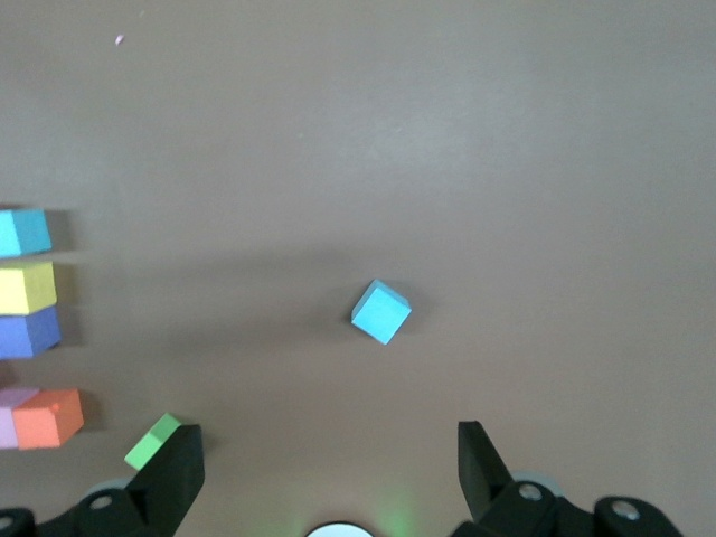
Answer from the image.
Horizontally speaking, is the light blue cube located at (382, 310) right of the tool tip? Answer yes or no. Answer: yes
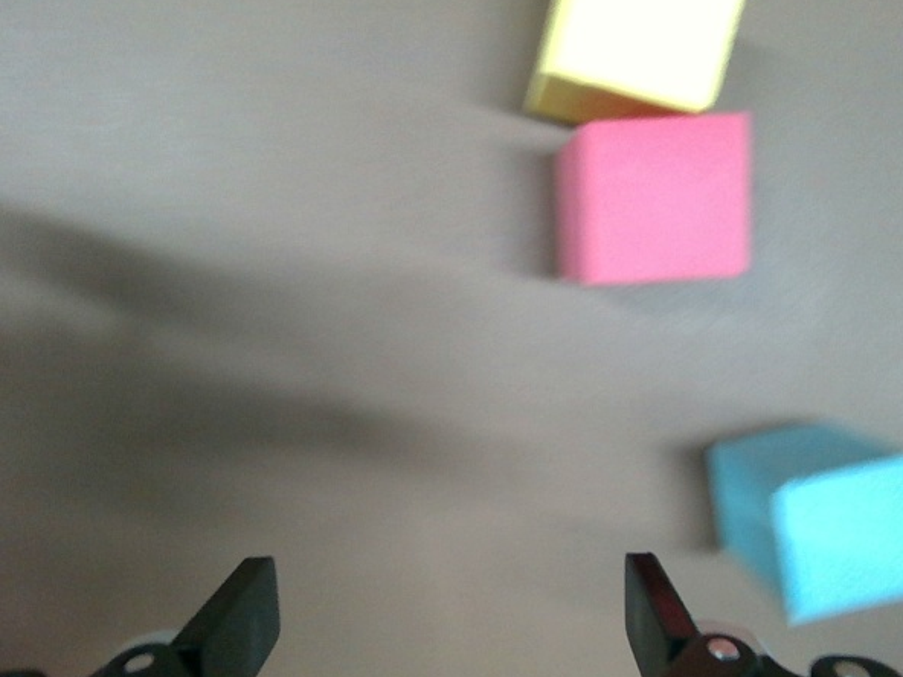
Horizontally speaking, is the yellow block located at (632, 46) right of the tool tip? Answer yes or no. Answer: yes
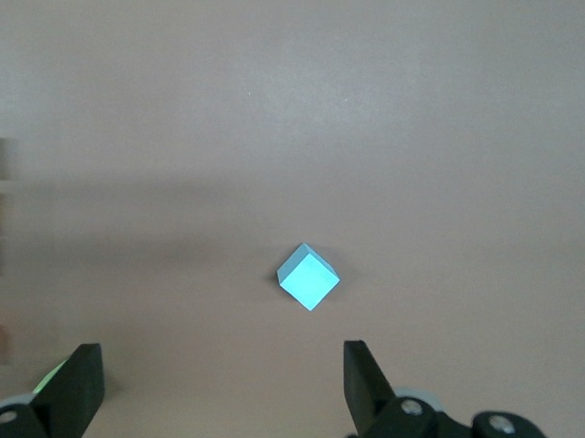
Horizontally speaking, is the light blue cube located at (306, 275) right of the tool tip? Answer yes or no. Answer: yes
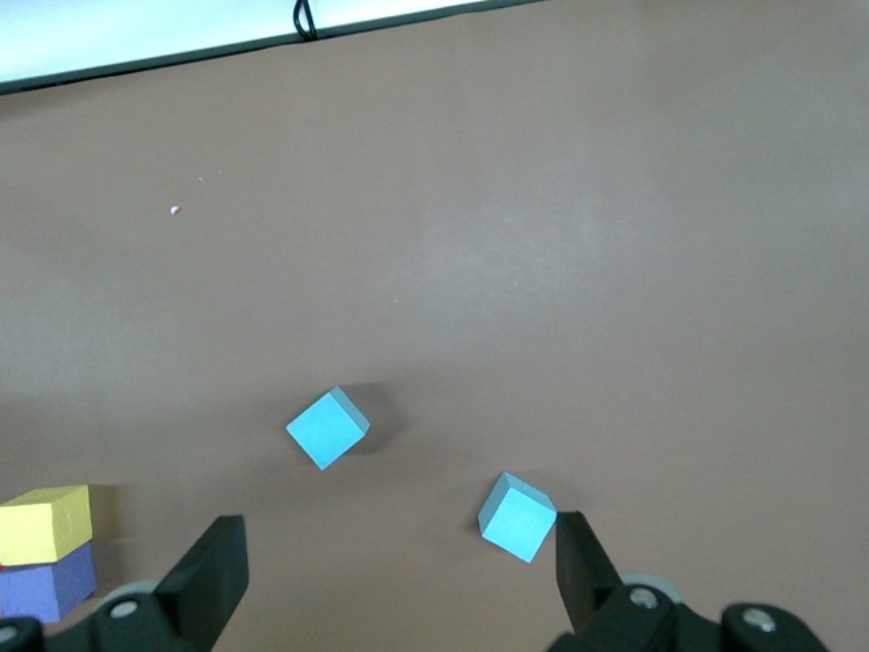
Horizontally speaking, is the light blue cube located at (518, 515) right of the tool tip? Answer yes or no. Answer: yes
